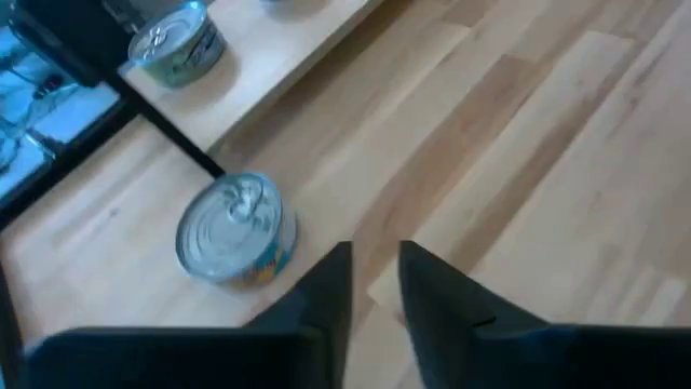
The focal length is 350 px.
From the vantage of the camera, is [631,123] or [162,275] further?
[162,275]

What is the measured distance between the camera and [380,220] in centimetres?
25.4

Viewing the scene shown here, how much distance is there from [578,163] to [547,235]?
0.187ft

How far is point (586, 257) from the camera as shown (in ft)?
0.663

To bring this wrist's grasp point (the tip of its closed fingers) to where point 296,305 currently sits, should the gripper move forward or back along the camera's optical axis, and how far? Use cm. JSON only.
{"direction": "back", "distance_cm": 4.4}

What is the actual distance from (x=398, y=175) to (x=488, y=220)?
0.073 meters

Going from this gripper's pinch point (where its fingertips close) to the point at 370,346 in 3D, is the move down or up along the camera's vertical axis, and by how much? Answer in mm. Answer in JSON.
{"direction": "down", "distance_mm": 72}

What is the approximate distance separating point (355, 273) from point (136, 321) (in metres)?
0.180

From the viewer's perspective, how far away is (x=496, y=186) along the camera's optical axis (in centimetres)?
24.1

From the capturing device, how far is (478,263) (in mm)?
219

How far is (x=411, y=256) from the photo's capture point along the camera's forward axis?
0.094 m

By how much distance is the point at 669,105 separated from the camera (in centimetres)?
23.2

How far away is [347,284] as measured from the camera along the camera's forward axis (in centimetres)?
7.7

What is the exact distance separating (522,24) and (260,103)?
24.1cm

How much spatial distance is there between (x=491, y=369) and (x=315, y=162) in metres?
0.258

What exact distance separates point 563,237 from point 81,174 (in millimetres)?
472

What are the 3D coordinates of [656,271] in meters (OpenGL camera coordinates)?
(0.169, -0.040, -0.189)

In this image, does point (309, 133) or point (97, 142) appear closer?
point (309, 133)

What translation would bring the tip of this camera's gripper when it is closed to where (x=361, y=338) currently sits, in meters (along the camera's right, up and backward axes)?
(-0.002, -0.069, -0.108)

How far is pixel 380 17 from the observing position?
0.374m

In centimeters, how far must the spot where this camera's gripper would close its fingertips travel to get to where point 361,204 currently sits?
15.7

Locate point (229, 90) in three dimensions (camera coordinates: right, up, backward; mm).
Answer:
(-106, 96, -312)

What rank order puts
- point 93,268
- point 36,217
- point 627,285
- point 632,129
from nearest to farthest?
point 627,285
point 632,129
point 93,268
point 36,217

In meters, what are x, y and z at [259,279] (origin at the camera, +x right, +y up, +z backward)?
(-0.062, -0.058, -0.248)

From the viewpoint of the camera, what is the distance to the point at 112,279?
0.301 metres

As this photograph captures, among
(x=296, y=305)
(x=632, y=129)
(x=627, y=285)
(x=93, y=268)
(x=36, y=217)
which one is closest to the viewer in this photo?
(x=296, y=305)

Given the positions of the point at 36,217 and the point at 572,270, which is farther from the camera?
the point at 36,217
